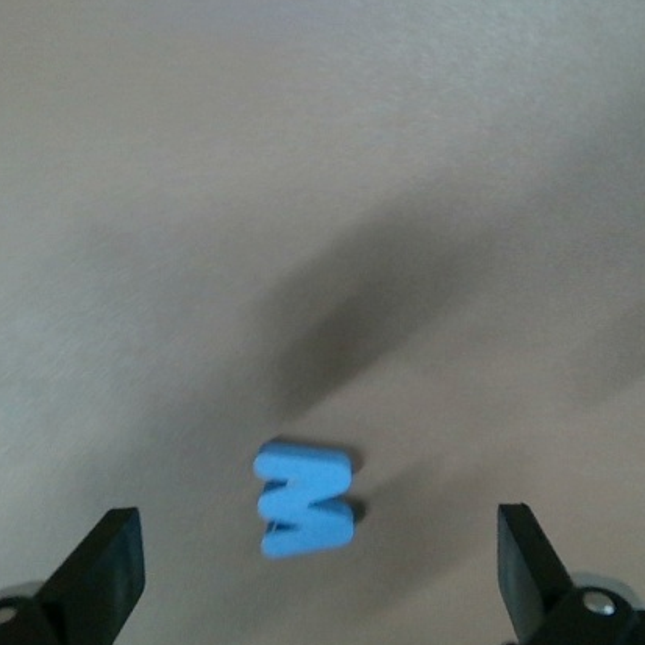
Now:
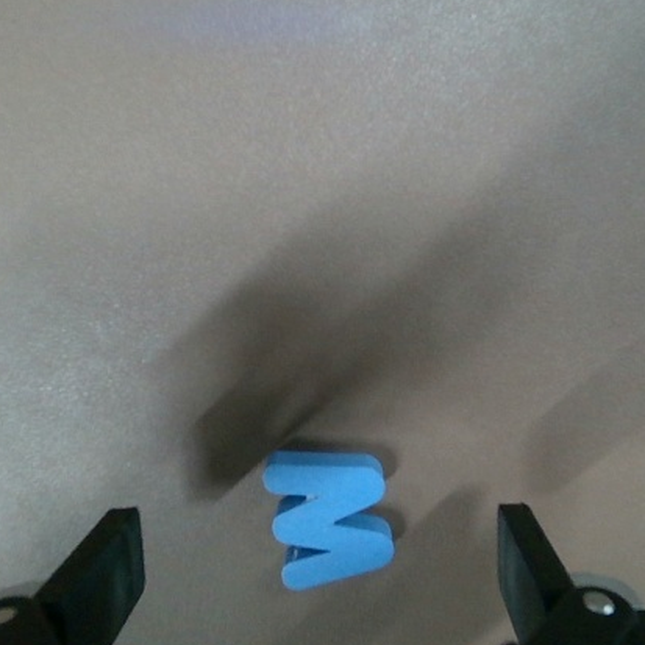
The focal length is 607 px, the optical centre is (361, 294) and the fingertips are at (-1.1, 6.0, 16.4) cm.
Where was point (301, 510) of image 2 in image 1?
[282, 493]
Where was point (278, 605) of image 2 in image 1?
[256, 568]
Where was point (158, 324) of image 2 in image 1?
[188, 321]
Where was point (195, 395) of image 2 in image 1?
[211, 388]
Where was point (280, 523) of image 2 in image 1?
[263, 503]
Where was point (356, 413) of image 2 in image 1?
[346, 406]
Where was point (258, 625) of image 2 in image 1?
[238, 585]
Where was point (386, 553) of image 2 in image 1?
[348, 533]
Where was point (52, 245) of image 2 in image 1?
[97, 242]
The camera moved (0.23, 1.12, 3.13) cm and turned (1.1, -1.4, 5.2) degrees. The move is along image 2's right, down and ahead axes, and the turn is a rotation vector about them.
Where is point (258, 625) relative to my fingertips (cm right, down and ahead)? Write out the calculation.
Match in image 1: (238, 585)
Lens distortion: small
Corrected for the turn = (238, 585) rotated by (-1.1, 1.4, -5.2) degrees = (280, 608)
Disparity in x = 280 - 258 = 22 px
Pixels from centre = 280 - 361 = -81 px
Depth = (focal length * move right - pixels from centre * move ahead) / disparity = (607 * 0.23 - (-81) * 3.13) / 22 = (139.61 - (-253.53)) / 22 = 393.14 / 22 = 17.9 cm
Right of the camera ~ -3.1 cm
Down from the camera ~ 9.9 cm
Offset = (right, down, depth) - fingertips = (-3.1, 9.9, 17.9) - (-1.1, 6.0, 16.4) = (-2.0, 3.9, 1.5) cm
Between the fingers? no
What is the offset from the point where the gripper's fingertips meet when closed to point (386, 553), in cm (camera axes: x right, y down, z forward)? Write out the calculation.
Match in image 1: (348, 533)
Lens distortion: small
Corrected for the turn = (348, 533) rotated by (-1.1, 1.4, -5.2) degrees = (385, 546)
Disparity in y = 546 - 553 = -7 px, too small to triangulate
Estimated depth ~ 16.5 cm
Right of the camera = (x - centre x) * depth / focal length = (386 - 361) * 16.5 / 607 = 0.7 cm
Down from the camera = (y - centre y) * depth / focal length = (553 - 294) * 16.5 / 607 = 7.0 cm
Offset = (right, down, depth) - fingertips = (0.7, 7.0, 16.5) - (-1.1, 6.0, 16.4) = (1.8, 1.0, 0.1) cm
Between the fingers? maybe
